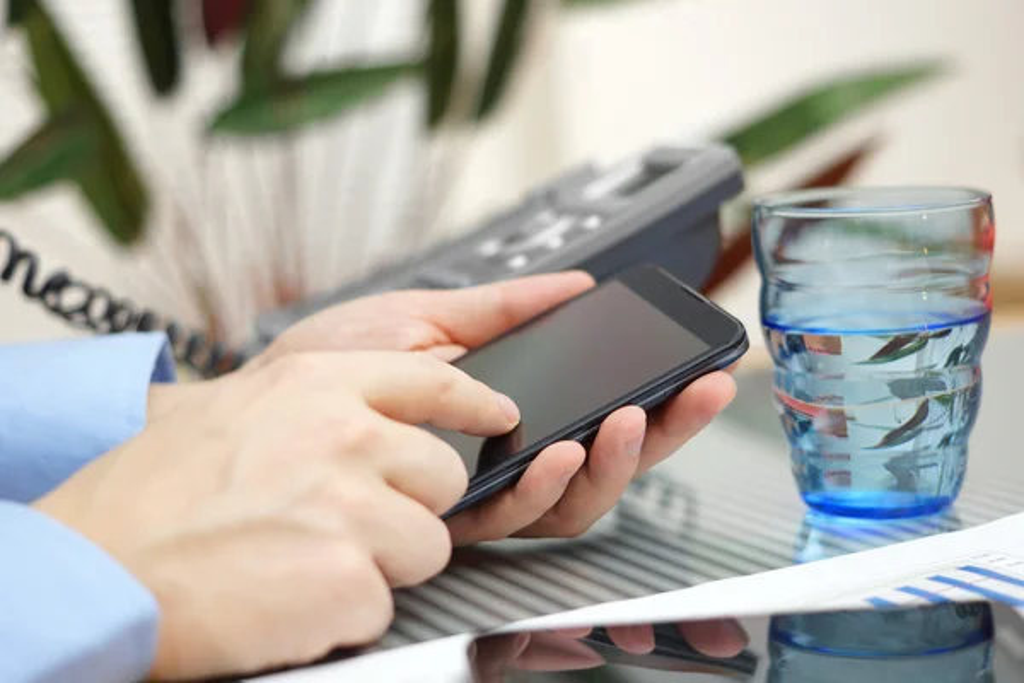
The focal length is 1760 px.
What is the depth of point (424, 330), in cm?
74.3
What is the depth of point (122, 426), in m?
0.67
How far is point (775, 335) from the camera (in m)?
0.63
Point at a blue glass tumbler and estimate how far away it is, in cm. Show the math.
Location: (876, 338)
Edge pixels: (872, 188), (879, 516)
Apparent size = √((879 - 872)² + (516 - 188)²) = 328 px
Actual size ≈ 11.2 cm
Depth = focal length · actual size / apparent size = 1760 · 11.2 / 328 = 60.1 cm
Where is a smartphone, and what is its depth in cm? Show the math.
Location: (593, 367)
Edge pixels: (453, 446), (709, 303)
Apparent size = √((709 - 453)² + (446 - 303)²) = 293 px
Actual size ≈ 10.1 cm
Depth = focal length · actual size / apparent size = 1760 · 10.1 / 293 = 60.7 cm
